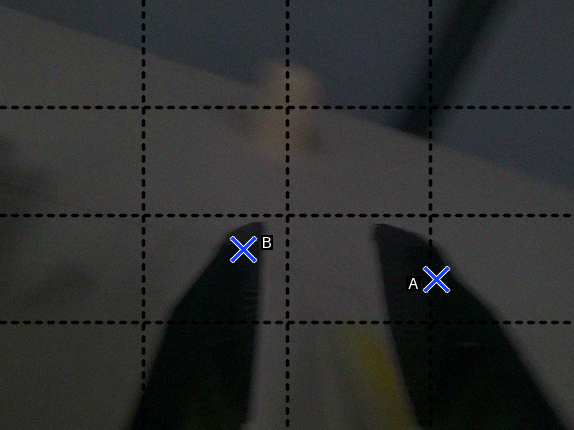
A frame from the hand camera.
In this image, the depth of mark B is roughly 82 mm.
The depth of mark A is 72 mm.
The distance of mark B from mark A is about 42 mm.
